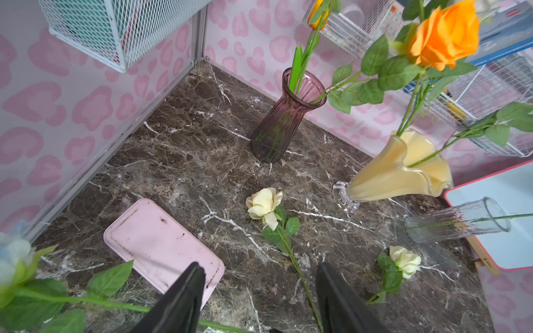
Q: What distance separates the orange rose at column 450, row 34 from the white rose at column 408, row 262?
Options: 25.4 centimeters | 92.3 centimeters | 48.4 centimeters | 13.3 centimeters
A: 48.4 centimeters
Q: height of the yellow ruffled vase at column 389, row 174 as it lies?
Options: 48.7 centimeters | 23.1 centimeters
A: 23.1 centimeters
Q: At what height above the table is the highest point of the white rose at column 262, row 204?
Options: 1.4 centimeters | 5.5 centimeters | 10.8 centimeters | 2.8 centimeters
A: 5.5 centimeters
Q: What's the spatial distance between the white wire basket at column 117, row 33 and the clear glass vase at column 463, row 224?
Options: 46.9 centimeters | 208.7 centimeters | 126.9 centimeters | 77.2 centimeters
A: 77.2 centimeters
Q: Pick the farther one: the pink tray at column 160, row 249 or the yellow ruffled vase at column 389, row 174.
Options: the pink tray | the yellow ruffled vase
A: the yellow ruffled vase
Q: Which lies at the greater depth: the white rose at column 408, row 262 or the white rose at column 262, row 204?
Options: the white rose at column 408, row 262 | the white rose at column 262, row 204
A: the white rose at column 408, row 262
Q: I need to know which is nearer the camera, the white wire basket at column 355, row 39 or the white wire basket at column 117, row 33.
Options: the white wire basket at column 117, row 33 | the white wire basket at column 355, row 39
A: the white wire basket at column 117, row 33
